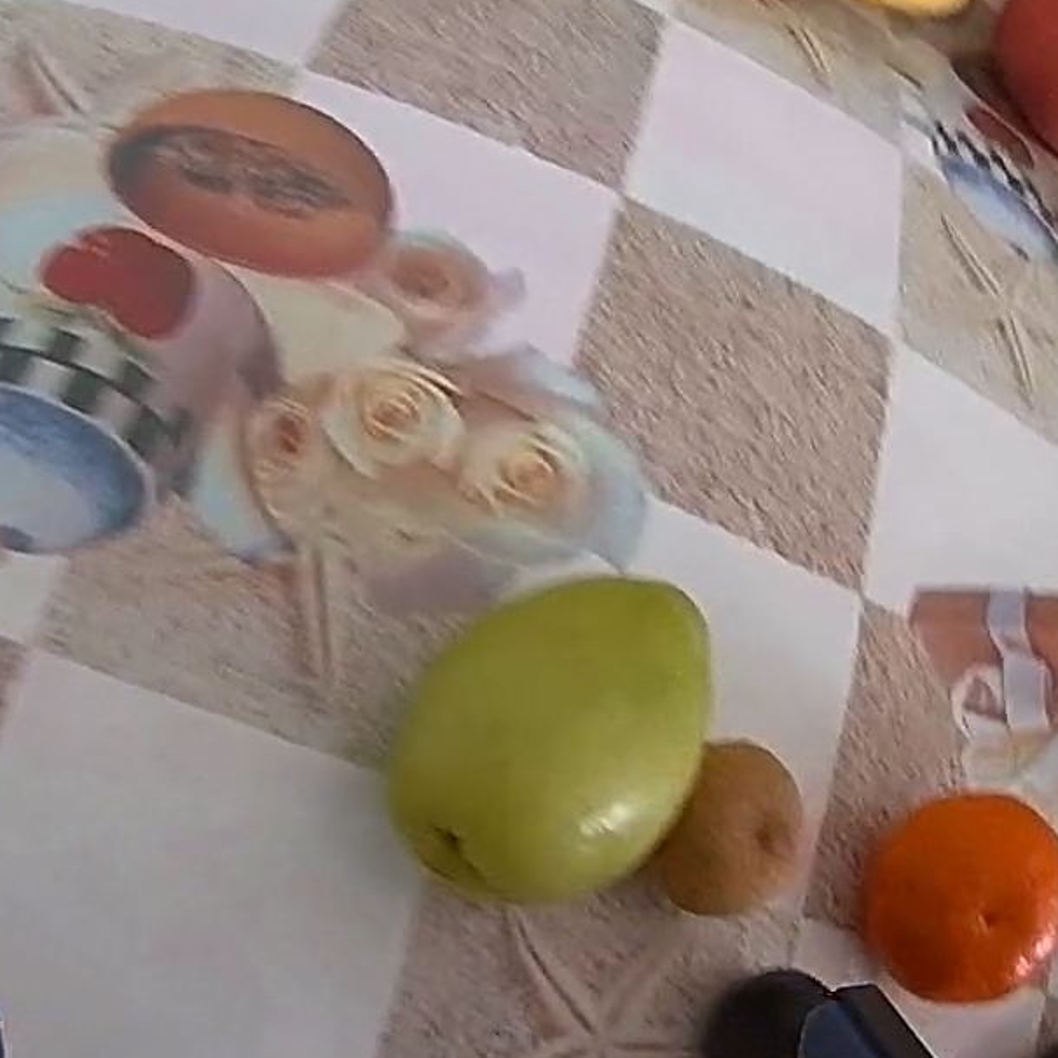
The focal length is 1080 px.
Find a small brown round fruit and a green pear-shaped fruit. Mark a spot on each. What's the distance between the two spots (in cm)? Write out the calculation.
Small brown round fruit: pixel (728, 856), depth ~ 14.8 cm
Green pear-shaped fruit: pixel (554, 737), depth ~ 13.0 cm
Offset across the image ~ 3.4 cm
Depth offset = 14.8 - 13.0 = 1.8 cm
Total distance = sqrt(offset across the image**2 + depth offset**2) = sqrt(3.4**2 + 1.8**2) = 3.8 cm
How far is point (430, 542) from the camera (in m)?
0.169
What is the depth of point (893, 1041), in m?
0.095
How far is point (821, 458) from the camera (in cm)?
19.2
